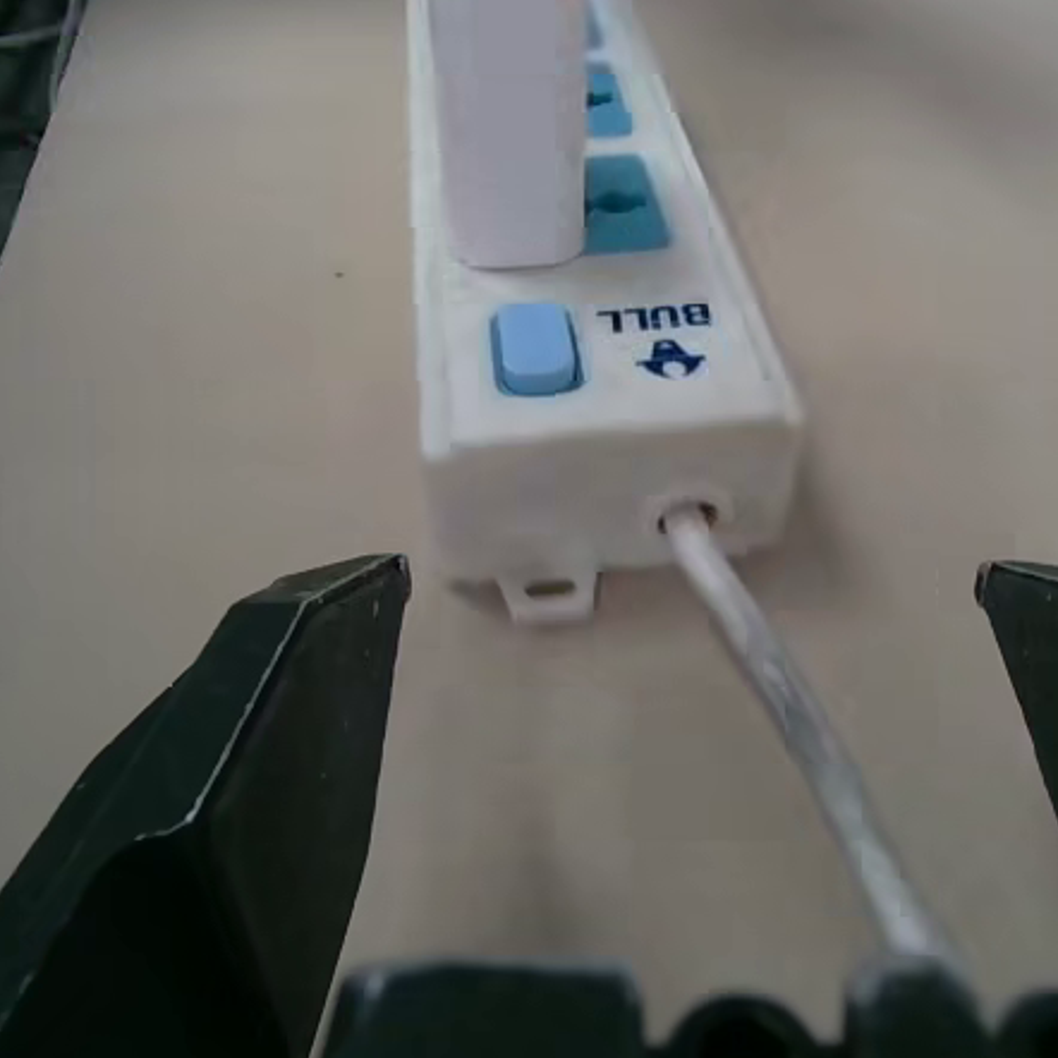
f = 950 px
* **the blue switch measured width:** 1.3 centimeters.
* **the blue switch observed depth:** 14.4 centimeters.
